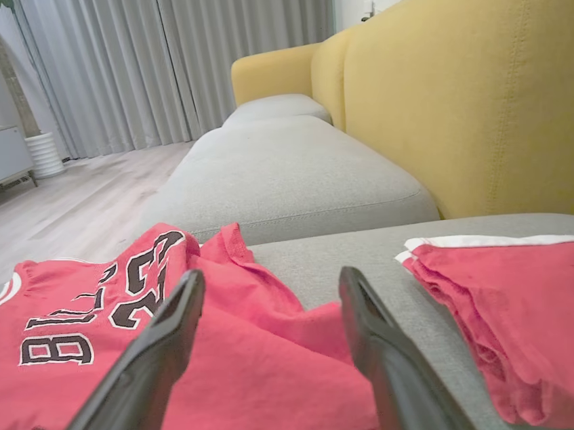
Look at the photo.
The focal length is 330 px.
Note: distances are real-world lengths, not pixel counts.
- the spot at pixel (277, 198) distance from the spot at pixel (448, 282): 40.5 centimeters
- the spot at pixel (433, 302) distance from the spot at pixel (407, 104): 61.2 centimeters
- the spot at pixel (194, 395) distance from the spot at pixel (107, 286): 16.7 centimeters
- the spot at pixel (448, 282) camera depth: 21.1 centimeters
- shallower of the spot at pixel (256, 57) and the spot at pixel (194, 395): the spot at pixel (194, 395)
